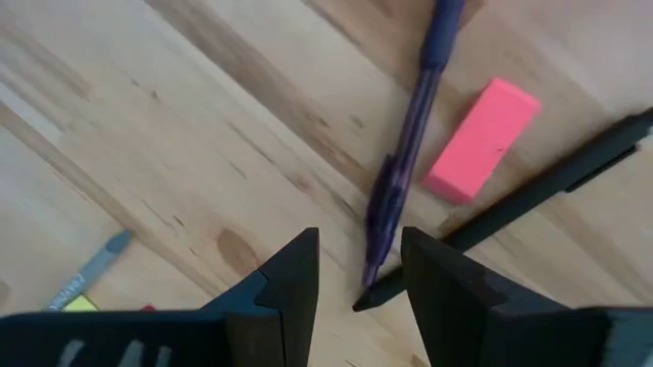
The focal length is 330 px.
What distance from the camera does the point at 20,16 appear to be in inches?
5.88

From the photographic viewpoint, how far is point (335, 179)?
5.72 inches

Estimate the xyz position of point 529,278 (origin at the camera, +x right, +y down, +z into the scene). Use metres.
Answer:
(0.085, 0.041, 0.143)

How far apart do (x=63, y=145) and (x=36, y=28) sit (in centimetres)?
5.3

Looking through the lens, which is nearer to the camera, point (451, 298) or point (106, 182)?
point (451, 298)

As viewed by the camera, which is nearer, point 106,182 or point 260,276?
point 260,276

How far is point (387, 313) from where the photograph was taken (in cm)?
15.6

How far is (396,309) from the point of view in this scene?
15.5 centimetres

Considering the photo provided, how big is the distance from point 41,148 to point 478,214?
0.209 metres

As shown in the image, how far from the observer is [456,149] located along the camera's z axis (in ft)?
0.438

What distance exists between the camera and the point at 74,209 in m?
0.168

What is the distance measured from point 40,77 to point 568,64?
8.99 inches

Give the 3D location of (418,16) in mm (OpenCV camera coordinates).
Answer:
(33, -64, 127)

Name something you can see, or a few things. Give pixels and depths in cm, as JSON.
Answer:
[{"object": "purple pen", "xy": [407, 144], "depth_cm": 13.6}, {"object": "black pen", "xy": [551, 184], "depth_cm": 13.1}, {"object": "pink eraser", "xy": [482, 138], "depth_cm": 13.1}]

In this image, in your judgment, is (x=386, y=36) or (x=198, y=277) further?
(x=198, y=277)

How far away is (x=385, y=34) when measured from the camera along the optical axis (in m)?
0.130

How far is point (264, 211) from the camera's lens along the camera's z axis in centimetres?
15.3
